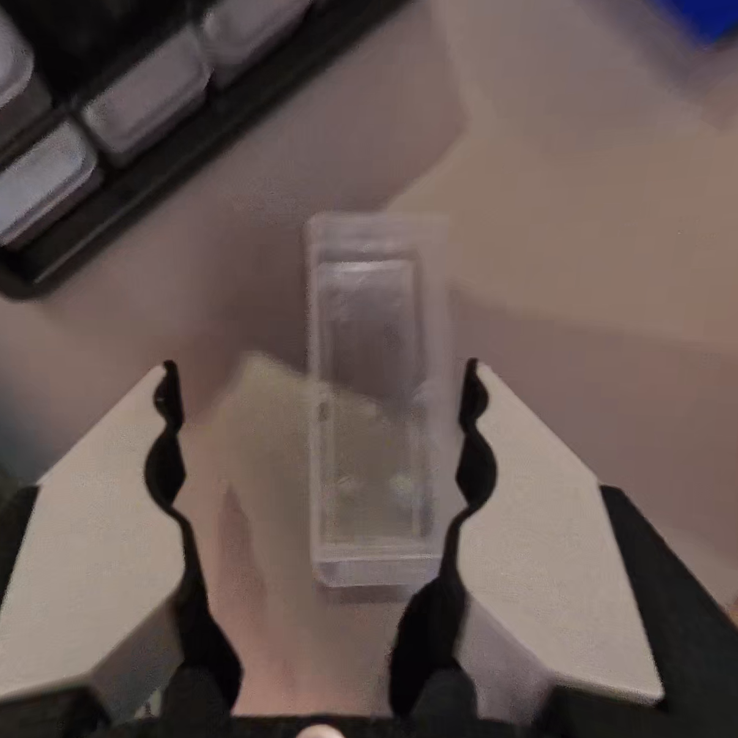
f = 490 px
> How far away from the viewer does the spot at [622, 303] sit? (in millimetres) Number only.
261
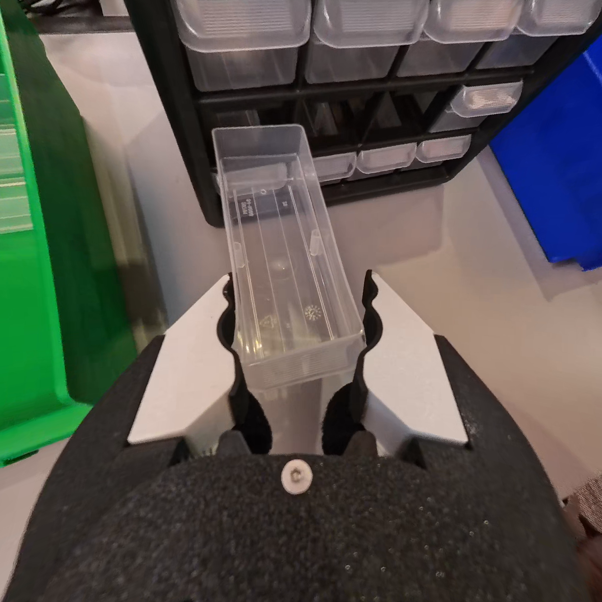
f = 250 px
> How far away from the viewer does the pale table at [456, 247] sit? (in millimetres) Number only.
273
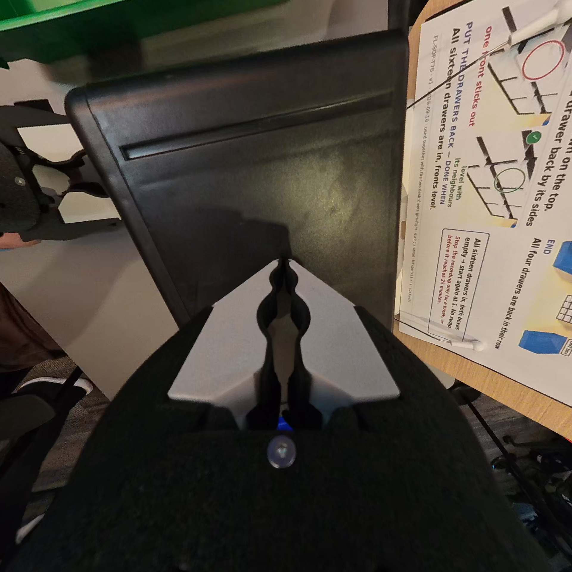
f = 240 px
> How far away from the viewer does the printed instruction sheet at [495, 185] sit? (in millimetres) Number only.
177
